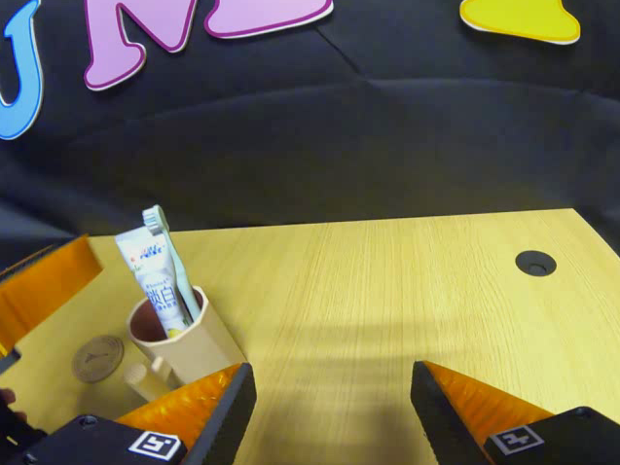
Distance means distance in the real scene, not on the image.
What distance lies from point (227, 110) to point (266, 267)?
242mm

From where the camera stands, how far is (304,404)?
21.9 cm

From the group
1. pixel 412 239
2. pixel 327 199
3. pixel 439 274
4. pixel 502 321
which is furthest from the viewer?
pixel 327 199

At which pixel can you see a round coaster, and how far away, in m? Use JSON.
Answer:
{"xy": [97, 358], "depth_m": 0.295}

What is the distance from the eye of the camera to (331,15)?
0.264 meters

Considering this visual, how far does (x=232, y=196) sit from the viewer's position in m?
0.483

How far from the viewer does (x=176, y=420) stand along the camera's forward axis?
0.277 ft

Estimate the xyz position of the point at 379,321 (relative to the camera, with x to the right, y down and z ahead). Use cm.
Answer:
(6.7, 9.9, 28.9)

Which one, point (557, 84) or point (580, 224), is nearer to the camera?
point (557, 84)

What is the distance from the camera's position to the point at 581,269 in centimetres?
26.5

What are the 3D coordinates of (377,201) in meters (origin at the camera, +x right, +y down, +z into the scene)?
(0.098, -0.051, 0.447)

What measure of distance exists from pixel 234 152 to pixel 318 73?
171 mm

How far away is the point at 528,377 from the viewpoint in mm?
182

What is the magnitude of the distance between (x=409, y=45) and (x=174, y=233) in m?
0.542

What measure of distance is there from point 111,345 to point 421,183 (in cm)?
48.3

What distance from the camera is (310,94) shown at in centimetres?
34.1

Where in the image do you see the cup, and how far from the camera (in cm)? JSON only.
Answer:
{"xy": [185, 338], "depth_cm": 20.4}

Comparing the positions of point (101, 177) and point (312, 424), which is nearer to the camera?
point (312, 424)

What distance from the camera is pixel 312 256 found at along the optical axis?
42.3cm
